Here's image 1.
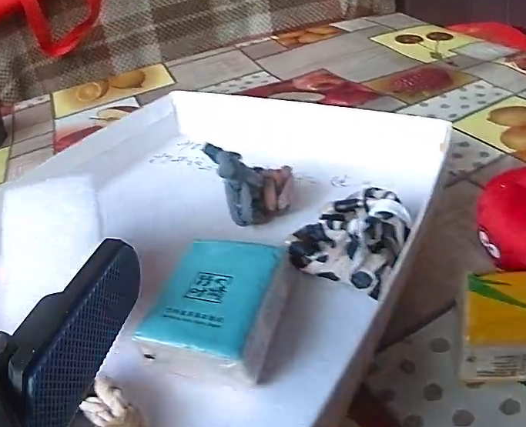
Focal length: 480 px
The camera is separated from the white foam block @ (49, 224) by 20.7 cm.
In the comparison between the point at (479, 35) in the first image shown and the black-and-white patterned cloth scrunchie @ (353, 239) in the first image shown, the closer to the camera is the black-and-white patterned cloth scrunchie @ (353, 239) in the first image shown.
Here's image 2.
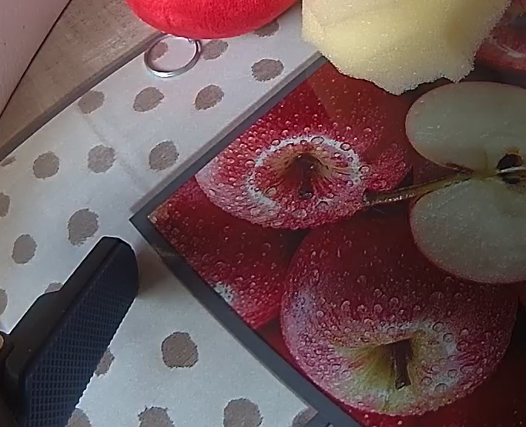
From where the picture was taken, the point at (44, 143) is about 14.0 cm away.
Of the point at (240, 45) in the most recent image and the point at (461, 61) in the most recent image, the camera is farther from the point at (240, 45) in the most recent image.
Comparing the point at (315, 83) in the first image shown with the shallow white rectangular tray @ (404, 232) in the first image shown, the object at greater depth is the point at (315, 83) in the first image shown.
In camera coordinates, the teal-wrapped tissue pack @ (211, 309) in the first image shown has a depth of 20.0 cm.
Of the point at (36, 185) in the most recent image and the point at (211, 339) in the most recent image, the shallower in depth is the point at (211, 339) in the most recent image.
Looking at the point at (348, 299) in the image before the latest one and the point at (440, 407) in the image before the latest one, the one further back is the point at (348, 299) in the image before the latest one.
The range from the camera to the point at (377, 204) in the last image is 12.0 cm.
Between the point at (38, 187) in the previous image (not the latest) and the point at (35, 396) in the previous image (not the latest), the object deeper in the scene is the point at (38, 187) in the previous image (not the latest).
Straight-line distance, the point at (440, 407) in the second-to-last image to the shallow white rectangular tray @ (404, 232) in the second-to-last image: 8.9 cm.
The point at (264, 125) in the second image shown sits 13.4 cm from the camera.
